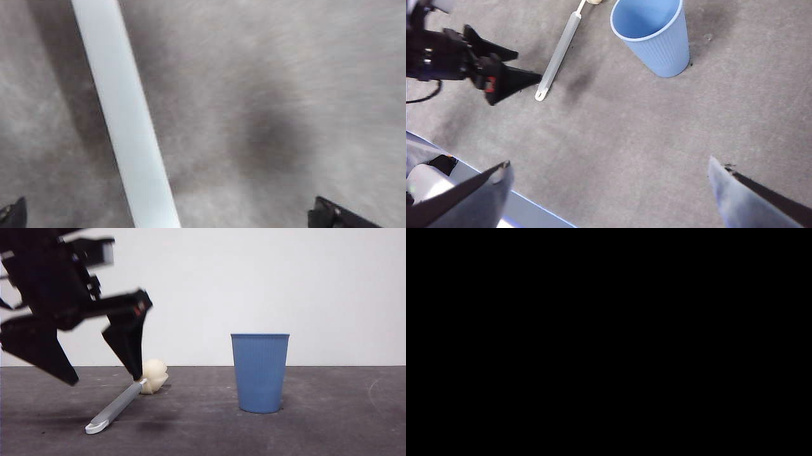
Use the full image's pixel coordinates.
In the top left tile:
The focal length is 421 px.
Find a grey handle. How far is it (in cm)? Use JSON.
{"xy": [120, 95], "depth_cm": 18.2}
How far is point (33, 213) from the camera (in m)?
0.179
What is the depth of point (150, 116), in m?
0.189
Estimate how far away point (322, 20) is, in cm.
21.5
